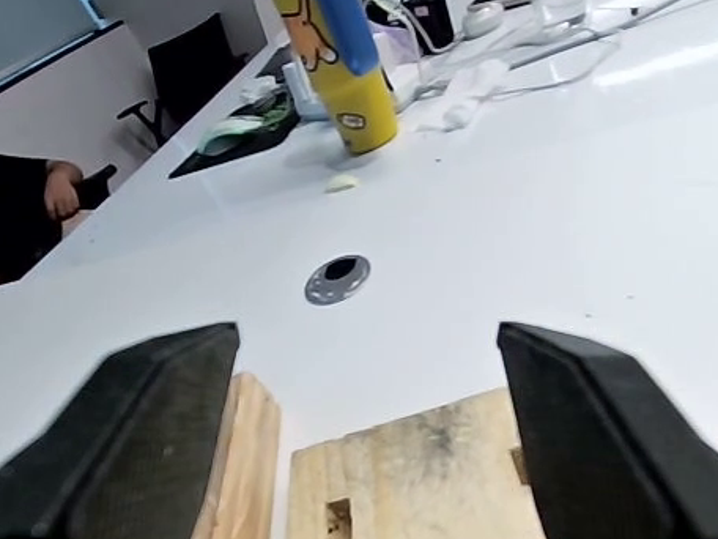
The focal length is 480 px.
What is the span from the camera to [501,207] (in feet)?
1.240

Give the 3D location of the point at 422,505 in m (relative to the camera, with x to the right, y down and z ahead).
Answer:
(0.026, 0.095, 0.185)

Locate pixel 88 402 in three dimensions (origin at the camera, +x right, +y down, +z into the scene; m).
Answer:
(-0.036, 0.018, 0.062)

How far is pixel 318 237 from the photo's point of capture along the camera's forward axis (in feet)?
1.513

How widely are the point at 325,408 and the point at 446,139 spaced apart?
0.340 metres

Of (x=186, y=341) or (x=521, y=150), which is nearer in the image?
(x=186, y=341)

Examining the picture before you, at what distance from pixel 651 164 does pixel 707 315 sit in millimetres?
149

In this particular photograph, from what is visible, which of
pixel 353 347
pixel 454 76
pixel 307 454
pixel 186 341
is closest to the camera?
pixel 186 341

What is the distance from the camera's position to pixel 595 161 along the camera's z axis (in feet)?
1.233

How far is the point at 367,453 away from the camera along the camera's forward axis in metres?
0.214

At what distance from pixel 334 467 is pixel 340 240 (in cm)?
25.4

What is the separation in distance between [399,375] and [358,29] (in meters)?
0.361

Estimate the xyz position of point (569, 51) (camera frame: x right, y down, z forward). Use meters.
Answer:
(0.232, -0.239, 0.564)

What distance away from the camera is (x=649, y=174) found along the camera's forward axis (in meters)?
0.338

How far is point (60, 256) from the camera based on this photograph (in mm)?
741

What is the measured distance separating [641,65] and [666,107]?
9.7 cm

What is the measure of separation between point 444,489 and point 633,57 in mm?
476

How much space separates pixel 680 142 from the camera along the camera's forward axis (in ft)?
1.155

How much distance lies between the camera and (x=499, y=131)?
48.1cm

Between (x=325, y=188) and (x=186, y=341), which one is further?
(x=325, y=188)

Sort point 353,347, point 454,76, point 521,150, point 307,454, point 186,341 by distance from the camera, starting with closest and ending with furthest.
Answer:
point 186,341
point 307,454
point 353,347
point 521,150
point 454,76

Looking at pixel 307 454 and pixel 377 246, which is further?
pixel 377 246

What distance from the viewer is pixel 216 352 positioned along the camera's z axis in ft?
0.288
